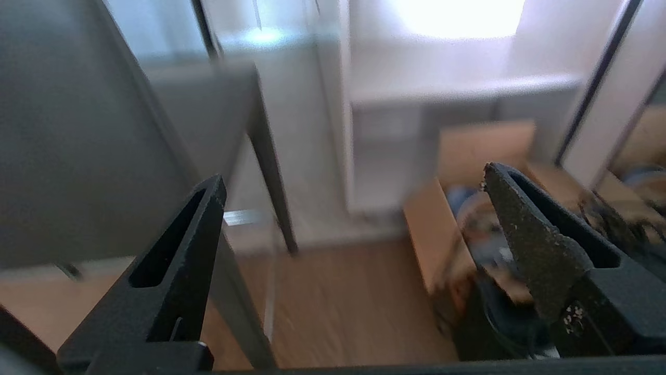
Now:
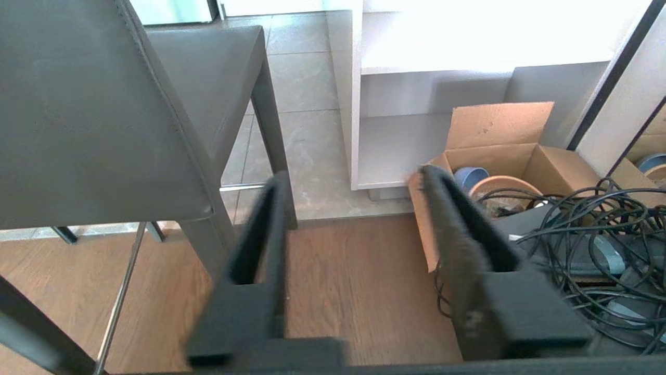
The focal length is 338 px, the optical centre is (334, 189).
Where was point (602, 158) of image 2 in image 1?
[586, 172]
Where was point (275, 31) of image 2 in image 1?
[269, 61]
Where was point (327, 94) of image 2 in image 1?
[321, 120]
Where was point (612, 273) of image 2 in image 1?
hidden
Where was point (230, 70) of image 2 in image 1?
[229, 107]
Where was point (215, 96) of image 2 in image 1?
[216, 133]
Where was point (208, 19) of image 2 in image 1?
[203, 50]
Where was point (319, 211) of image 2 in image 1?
[317, 234]
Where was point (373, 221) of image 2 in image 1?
[370, 242]
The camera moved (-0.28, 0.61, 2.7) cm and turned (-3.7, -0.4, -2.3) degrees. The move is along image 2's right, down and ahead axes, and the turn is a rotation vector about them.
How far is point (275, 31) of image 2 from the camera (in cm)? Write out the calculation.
In image 1: (269, 61)
Lens distortion: small
Without the rotation = (269, 61) rotated by (3.7, 0.4, 2.3) degrees = (275, 33)
Parallax in y = 33 - 31 = 2 px, too small to triangulate
Depth ≈ 203.3 cm
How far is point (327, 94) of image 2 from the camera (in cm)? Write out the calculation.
In image 1: (321, 120)
Lens distortion: small
Without the rotation = (321, 120) rotated by (3.7, 0.4, 2.3) degrees = (326, 97)
Parallax in y = 97 - 94 = 3 px, too small to triangulate
Depth ≈ 149.4 cm
